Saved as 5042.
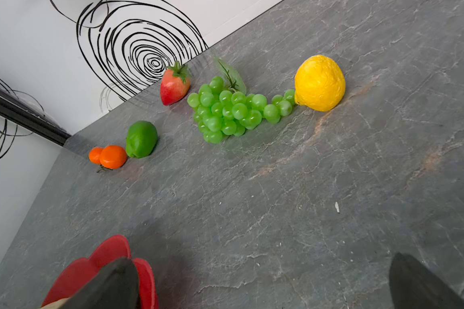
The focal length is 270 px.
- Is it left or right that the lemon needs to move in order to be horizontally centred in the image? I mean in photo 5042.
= left
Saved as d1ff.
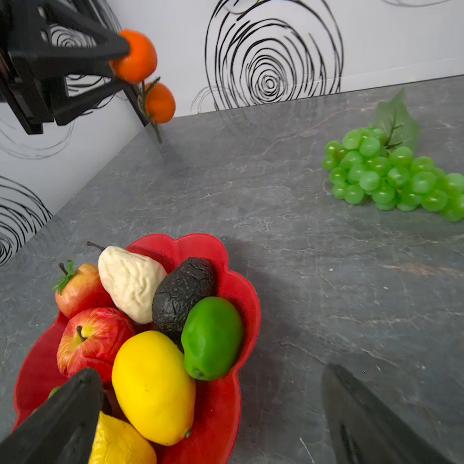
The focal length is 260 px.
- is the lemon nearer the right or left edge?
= left
